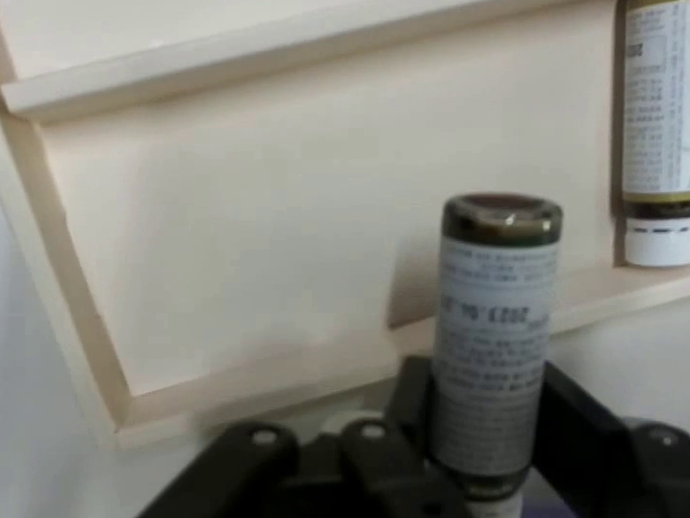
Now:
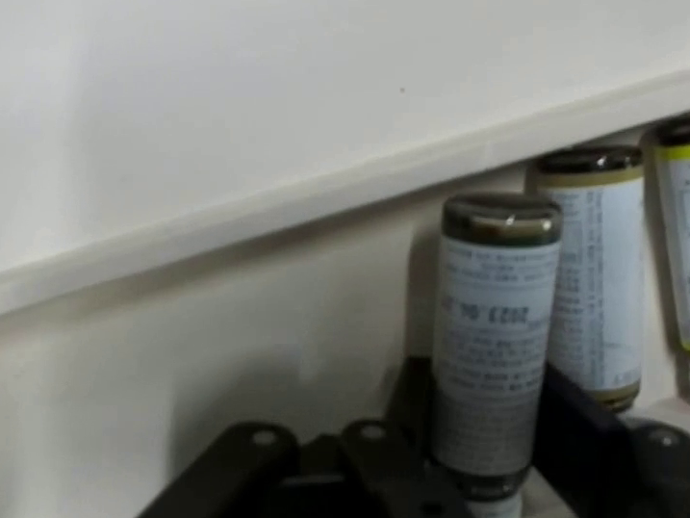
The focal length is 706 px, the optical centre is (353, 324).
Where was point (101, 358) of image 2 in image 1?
[250, 146]
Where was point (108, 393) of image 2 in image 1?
[253, 178]
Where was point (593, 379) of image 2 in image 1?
[670, 181]
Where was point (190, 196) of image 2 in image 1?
[333, 6]
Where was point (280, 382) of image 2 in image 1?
[395, 183]
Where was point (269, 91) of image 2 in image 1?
out of view
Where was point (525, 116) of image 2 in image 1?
out of view
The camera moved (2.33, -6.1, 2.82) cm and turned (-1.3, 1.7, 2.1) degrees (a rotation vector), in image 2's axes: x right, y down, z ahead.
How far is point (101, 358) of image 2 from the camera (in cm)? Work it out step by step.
Match in image 1: (250, 146)
Lens distortion: small
Corrected for the turn = (250, 146) rotated by (1.3, -1.7, -2.1) degrees = (221, 132)
Parallax in y = 132 - 358 = -226 px
Pixels from centre = 132 - 324 = -192 px
Depth = (focal length × move down - pixels from centre × move ahead) / parallax = (706 × (-6.1) - (-192) × 2.82) / (-226) = (-4306.6 - (-541.44)) / (-226) = -3765.16 / (-226) = 16.7 cm
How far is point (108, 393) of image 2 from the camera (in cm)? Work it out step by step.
Match in image 1: (253, 178)
Lens distortion: small
Corrected for the turn = (253, 178) rotated by (1.3, -1.7, -2.1) degrees = (225, 165)
Parallax in y = 165 - 393 = -228 px
Pixels from centre = 165 - 324 = -159 px
Depth = (focal length × move down - pixels from centre × move ahead) / parallax = (706 × (-6.1) - (-159) × 2.82) / (-228) = (-4306.6 - (-448.38)) / (-228) = -3858.22 / (-228) = 16.9 cm
